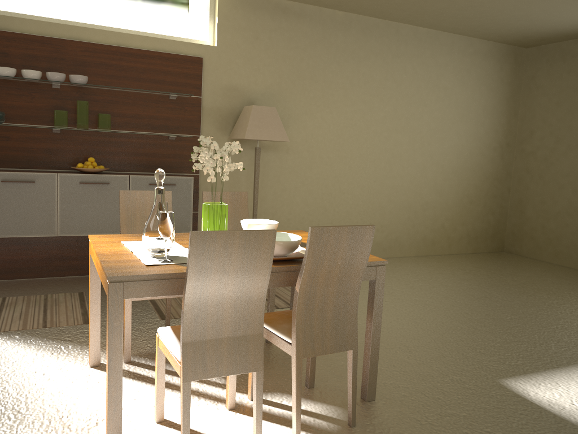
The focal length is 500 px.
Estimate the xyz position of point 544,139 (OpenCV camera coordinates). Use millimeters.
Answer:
(3565, -1083, 6987)

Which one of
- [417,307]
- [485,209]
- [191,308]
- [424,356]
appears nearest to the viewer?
[191,308]

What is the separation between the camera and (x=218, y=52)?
5.30 m

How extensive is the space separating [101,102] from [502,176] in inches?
221

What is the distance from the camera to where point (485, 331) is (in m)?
4.00

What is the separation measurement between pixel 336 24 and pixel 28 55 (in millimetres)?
3300

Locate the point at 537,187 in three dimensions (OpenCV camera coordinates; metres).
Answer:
(3.52, -0.42, 7.09)

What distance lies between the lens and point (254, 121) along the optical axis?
5.06 metres

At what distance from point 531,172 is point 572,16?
7.48ft

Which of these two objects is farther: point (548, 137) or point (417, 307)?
point (548, 137)

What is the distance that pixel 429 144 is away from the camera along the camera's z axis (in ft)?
22.0

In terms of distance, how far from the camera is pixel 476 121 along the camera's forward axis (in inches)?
276

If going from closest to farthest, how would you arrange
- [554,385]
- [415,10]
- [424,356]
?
[554,385] < [424,356] < [415,10]

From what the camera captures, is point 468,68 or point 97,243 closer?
point 97,243

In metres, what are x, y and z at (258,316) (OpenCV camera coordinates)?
(-0.13, 0.43, 2.15)

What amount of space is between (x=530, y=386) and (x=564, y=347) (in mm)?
910

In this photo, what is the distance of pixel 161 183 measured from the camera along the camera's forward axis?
7.88ft

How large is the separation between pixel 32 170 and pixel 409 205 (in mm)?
4502

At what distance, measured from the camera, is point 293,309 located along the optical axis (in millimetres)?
2315

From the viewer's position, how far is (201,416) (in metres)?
2.51

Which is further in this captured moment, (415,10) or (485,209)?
(485,209)

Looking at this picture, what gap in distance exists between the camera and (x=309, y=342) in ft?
7.66

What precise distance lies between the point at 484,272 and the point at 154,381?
455cm
